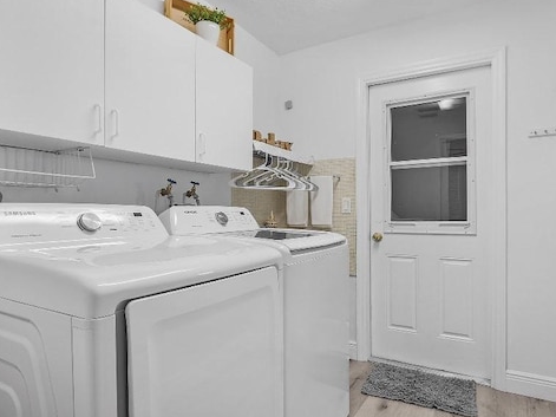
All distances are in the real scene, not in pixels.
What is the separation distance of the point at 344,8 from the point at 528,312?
231cm

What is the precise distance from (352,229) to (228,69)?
1.51 metres

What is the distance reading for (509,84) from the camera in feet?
7.66

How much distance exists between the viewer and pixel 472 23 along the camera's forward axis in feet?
8.08

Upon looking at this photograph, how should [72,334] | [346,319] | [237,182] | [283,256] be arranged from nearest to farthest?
1. [72,334]
2. [283,256]
3. [346,319]
4. [237,182]

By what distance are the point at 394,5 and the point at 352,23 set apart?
0.34 meters

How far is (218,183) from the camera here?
8.42ft

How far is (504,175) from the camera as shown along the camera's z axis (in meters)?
2.34

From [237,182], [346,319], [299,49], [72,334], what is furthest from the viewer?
[299,49]

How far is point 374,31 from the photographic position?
2.83 m

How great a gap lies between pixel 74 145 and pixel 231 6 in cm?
159

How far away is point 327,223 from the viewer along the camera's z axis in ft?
9.72

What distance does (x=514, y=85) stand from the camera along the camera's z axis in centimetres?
232

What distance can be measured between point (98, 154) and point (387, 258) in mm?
2080

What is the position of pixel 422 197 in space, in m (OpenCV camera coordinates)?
(1.07, -0.08, 2.74)

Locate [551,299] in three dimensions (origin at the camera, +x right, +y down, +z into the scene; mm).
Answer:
(1656, 549, 2200)

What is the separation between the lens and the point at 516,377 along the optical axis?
230cm

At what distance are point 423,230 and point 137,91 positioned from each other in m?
2.09

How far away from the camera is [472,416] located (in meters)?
2.05

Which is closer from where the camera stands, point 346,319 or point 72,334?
point 72,334

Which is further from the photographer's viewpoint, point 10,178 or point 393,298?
point 393,298

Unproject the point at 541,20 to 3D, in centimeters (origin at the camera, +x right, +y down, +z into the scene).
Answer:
(162, -116, 224)

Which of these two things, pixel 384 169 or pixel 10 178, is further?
pixel 384 169
